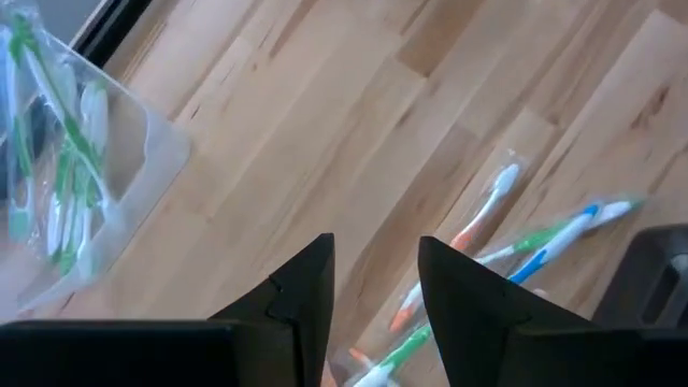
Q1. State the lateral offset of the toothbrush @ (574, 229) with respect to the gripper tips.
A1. 18.7 cm to the right.

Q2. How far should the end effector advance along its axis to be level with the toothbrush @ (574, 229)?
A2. Around 17.5 cm.

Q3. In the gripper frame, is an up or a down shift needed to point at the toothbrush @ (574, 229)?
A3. Down.

